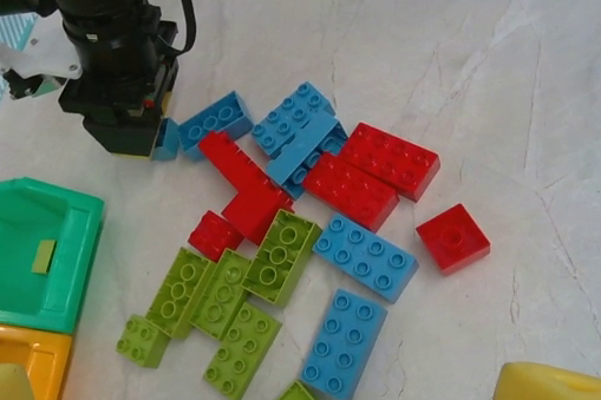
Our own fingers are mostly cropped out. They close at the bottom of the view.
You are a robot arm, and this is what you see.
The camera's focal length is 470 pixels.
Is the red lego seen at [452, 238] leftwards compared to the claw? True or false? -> false
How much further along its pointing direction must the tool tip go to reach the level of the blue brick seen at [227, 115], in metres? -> 0.331
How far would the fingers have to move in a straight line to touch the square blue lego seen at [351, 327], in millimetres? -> 211
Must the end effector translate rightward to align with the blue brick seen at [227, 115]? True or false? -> false
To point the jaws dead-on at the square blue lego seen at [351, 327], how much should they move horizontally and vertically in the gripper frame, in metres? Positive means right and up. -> [0.058, -0.121]
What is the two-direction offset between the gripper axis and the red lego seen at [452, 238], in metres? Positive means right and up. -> [0.118, -0.065]
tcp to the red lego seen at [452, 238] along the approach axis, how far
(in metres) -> 0.178
